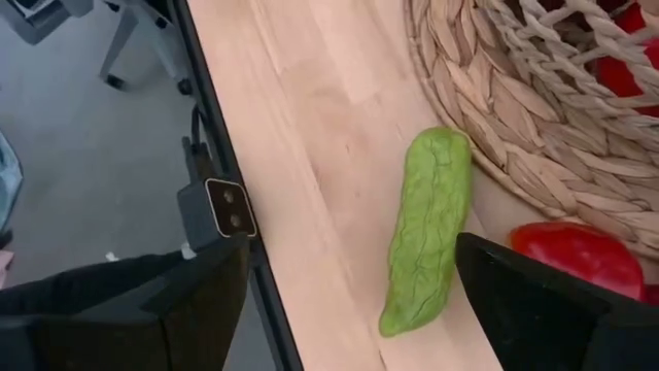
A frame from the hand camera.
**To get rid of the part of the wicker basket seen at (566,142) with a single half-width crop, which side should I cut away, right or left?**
Right

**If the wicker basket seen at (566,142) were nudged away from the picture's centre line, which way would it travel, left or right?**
Right

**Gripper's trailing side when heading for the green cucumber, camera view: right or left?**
Left

